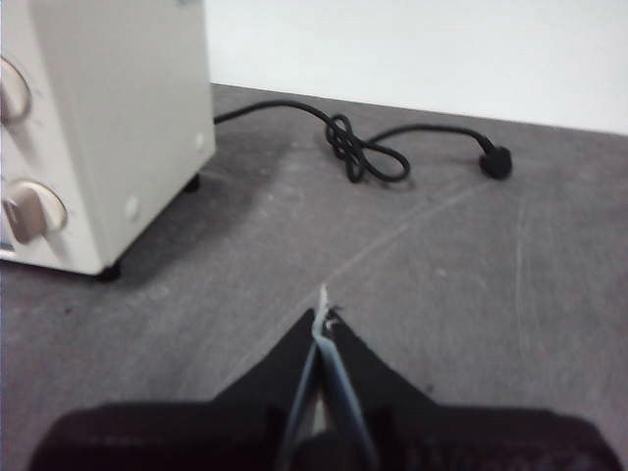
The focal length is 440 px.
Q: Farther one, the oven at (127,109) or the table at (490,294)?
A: The table.
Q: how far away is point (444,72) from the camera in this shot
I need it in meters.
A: 0.655m.
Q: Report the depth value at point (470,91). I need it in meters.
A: 0.665m.
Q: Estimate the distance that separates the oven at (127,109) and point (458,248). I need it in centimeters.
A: 28.8cm.
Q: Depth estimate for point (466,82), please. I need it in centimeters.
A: 65.9cm.
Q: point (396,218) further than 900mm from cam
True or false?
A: False.
